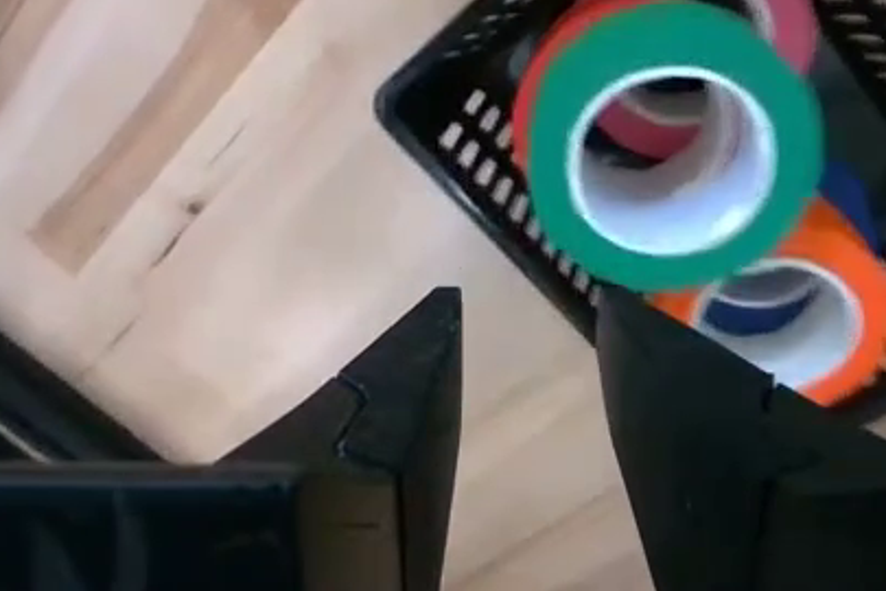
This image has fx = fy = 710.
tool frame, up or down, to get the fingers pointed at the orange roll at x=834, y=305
down
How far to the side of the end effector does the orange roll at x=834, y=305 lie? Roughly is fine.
right: 9 cm
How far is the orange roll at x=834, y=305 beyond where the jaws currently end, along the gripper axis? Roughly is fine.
about 7 cm
